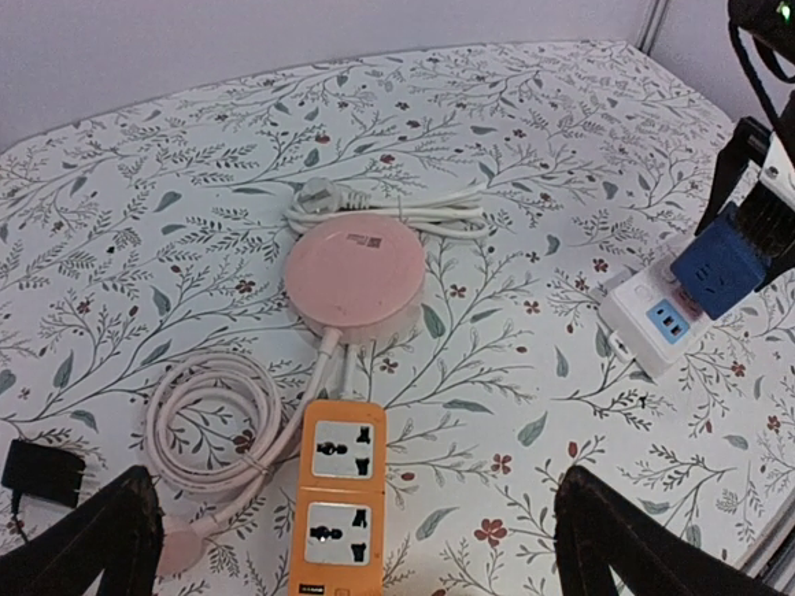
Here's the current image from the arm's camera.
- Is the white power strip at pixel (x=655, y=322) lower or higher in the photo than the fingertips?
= higher
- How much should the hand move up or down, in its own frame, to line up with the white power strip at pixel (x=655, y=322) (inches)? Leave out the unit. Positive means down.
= 3.5
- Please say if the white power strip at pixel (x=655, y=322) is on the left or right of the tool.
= right
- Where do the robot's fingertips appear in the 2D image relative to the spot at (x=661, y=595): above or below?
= above
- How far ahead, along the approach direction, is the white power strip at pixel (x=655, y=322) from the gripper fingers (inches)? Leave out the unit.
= 7.9
